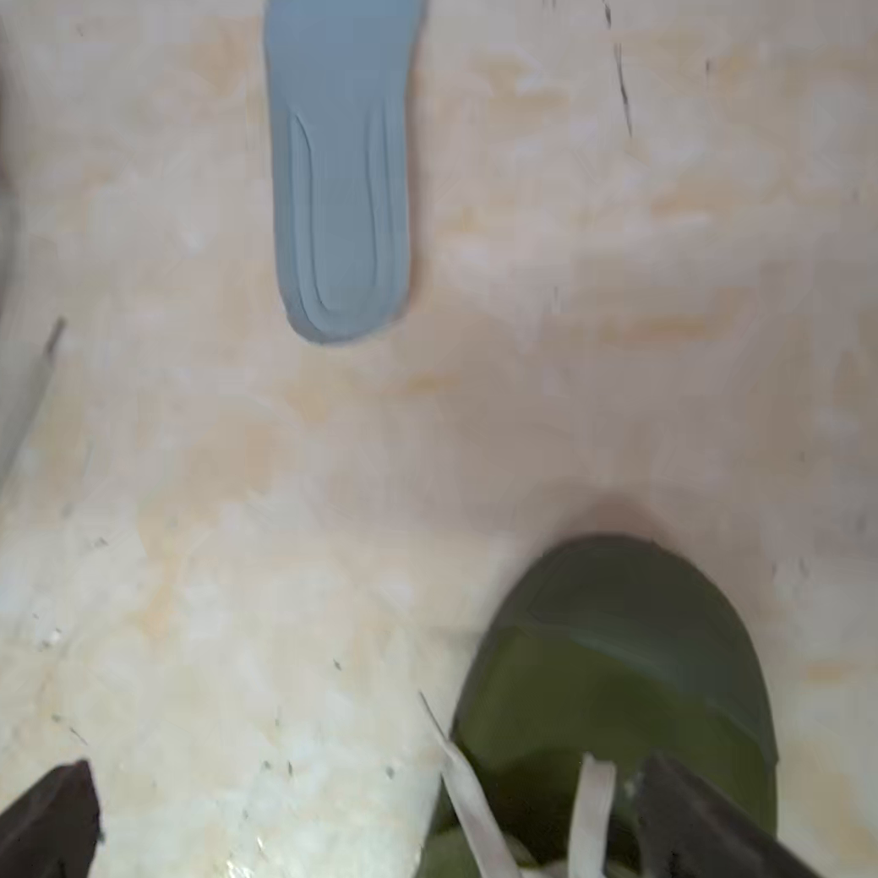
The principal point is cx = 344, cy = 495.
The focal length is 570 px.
[request] Estimate the position of the shoe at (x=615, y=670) with respect to the gripper's fingertips: three numbers x, y, z in cm, camera axes x right, y down, z forward.
[reply] (8.3, 0.5, 9.0)
[request] Tell me where the separate grey-blue insole is, measured from the fingertips: x, y, z in cm, camera axes x right, y down, z forward.
[reply] (-1.0, -26.9, 19.9)
